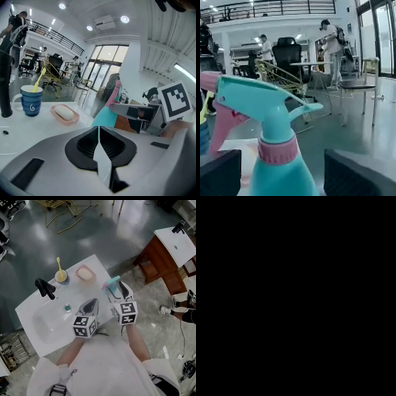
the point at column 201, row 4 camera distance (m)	4.2
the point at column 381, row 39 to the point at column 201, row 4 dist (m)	6.9
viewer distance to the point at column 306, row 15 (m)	5.1
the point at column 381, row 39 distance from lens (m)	3.8
